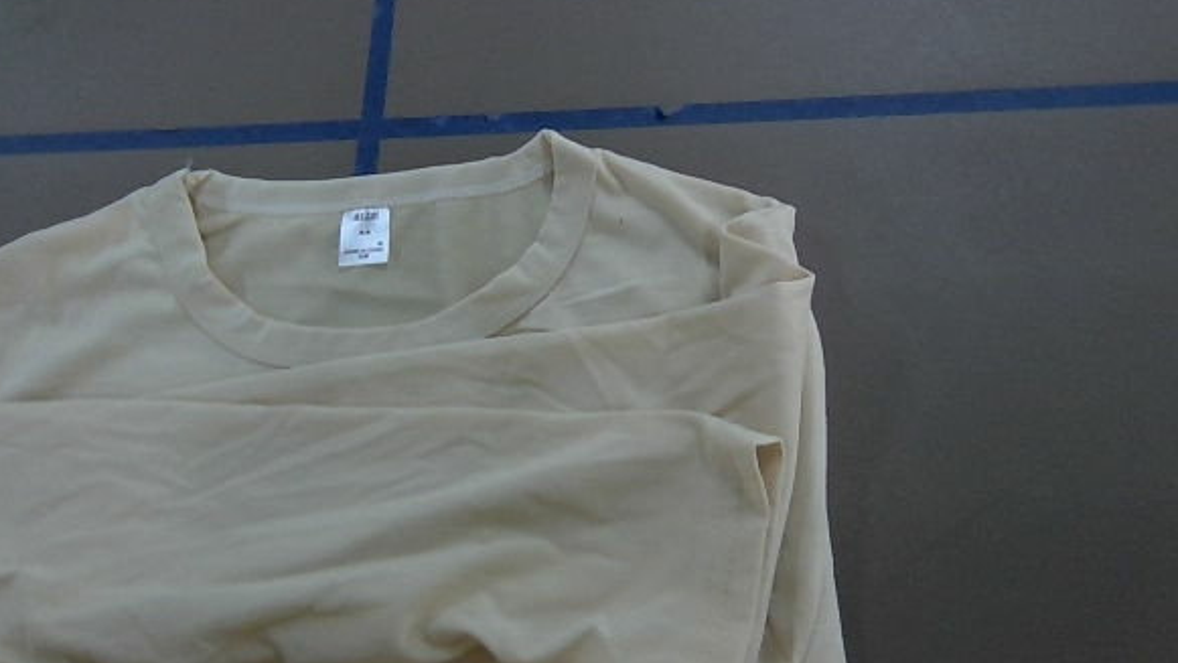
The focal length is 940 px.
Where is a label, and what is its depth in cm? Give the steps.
Location: (361, 242)
Edges: (363, 209), (363, 264)
Span in pixels = 264 - 209 = 55 px
Real span ~ 2.4 cm
Depth = focal length * real span / span in pixels = 940 * 2.4 / 55 = 41.0 cm
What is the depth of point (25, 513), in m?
0.351
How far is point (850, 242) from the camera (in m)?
0.367
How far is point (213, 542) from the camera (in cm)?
34.1
